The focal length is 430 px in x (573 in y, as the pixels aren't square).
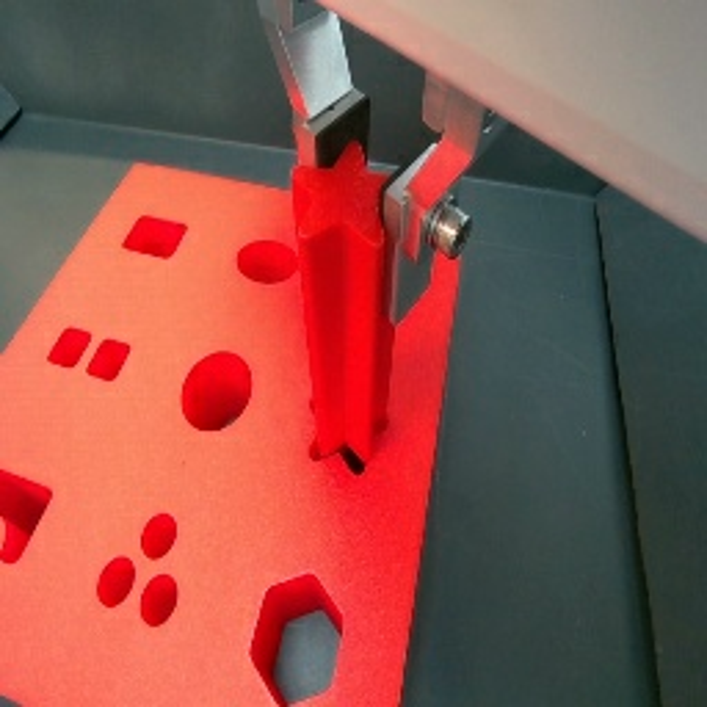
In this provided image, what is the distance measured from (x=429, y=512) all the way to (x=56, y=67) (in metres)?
0.433

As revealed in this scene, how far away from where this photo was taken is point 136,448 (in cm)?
20.1

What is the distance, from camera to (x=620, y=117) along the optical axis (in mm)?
63

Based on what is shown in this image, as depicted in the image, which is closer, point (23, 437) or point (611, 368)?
point (23, 437)

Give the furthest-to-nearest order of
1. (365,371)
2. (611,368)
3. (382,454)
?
(611,368)
(382,454)
(365,371)

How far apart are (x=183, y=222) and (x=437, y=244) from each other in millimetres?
208

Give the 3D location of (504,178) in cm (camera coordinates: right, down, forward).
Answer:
(13.0, -10.8, 35.1)

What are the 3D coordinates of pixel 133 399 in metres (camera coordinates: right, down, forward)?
(-0.106, 0.017, 0.214)

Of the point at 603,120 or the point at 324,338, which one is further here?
the point at 324,338

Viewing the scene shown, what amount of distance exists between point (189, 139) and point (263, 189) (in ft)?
0.529

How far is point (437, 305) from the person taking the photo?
0.769 ft

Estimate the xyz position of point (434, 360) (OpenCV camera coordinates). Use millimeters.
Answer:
(45, 3, 218)

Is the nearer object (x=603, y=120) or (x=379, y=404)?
(x=603, y=120)

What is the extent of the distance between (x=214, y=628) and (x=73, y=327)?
0.152 metres

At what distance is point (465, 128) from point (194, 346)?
0.173 meters

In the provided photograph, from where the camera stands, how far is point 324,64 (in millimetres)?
122

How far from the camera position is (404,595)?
0.170 m

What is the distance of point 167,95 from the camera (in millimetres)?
380

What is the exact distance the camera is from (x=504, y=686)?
0.644ft

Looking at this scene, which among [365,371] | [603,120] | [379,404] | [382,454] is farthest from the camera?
[382,454]

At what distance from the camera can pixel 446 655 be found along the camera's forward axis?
0.665 ft

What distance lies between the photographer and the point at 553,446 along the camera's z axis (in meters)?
0.250

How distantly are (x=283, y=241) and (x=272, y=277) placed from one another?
0.072ft
